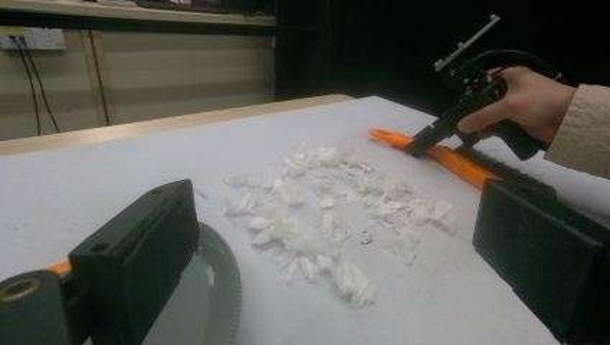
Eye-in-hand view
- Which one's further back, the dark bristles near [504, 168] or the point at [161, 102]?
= point at [161, 102]
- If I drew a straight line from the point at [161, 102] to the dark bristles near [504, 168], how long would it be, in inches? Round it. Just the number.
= 58
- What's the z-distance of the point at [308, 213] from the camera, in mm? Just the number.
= 294
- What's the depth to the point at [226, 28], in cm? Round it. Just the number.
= 117
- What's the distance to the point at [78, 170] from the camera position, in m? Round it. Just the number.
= 0.31
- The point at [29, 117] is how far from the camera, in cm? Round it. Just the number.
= 113
